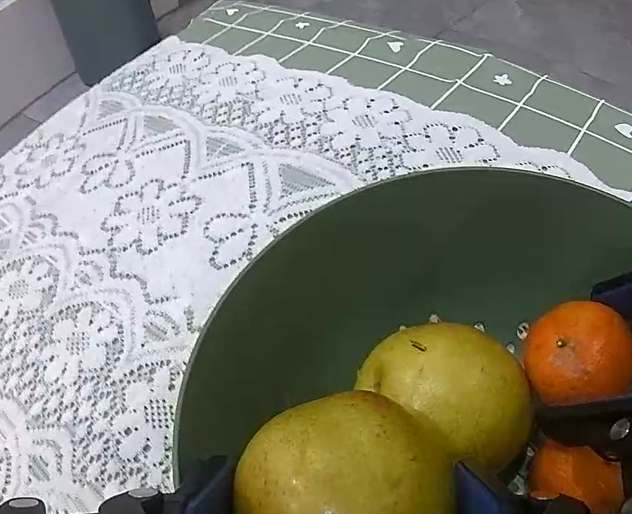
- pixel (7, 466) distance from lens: 0.235 m
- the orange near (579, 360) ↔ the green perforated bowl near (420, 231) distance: 0.081 m
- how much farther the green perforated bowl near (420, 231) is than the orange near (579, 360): 0.049 m
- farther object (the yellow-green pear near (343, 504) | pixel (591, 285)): pixel (591, 285)
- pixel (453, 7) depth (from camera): 1.402 m
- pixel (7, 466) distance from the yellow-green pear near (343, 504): 0.212 m
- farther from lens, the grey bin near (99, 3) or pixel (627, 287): the grey bin near (99, 3)
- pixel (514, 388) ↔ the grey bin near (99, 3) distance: 1.369 m
